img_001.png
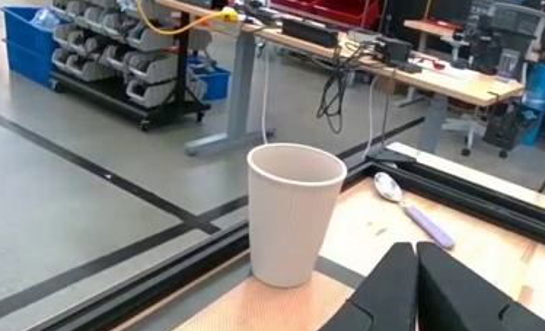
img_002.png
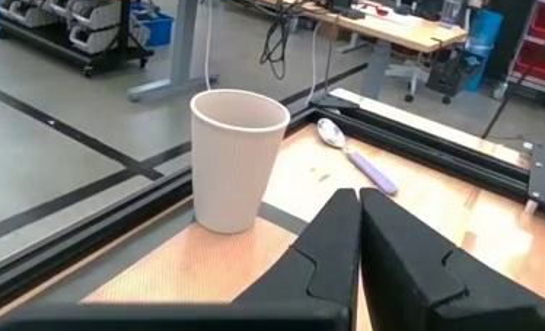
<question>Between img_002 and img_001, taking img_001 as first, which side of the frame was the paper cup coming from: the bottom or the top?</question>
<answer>the bottom</answer>
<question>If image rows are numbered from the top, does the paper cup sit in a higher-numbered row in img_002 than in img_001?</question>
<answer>no</answer>
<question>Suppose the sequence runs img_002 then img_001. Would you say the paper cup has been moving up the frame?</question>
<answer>no</answer>
